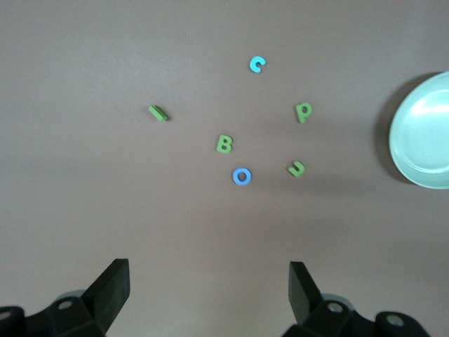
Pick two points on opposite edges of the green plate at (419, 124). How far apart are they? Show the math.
Physical size ≈ 17.0 cm
Opposite edges: (419, 86), (419, 184)
Apparent size = 184 - 86 = 98 px
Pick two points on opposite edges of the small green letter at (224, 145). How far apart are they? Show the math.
Physical size ≈ 3.3 cm
Opposite edges: (224, 153), (225, 135)
Apparent size = √((225 - 224)² + (153 - 135)²) = 18 px
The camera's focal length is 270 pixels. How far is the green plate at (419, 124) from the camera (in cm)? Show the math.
Distance from the camera = focal length · physical size / apparent size = 270 · 17.0 / 98 = 46.8 cm
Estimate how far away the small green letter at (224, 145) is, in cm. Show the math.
Distance from the camera = focal length · physical size / apparent size = 270 · 3.3 / 18 = 49.5 cm
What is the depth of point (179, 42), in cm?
45.3
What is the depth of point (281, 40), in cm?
44.7
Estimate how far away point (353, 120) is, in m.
0.48
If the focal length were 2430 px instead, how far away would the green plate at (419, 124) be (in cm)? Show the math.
Distance from the camera = focal length · physical size / apparent size = 2430 · 17.0 / 98 = 421.5 cm
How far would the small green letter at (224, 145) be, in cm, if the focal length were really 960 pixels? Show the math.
Distance from the camera = focal length · physical size / apparent size = 960 · 3.3 / 18 = 176.0 cm
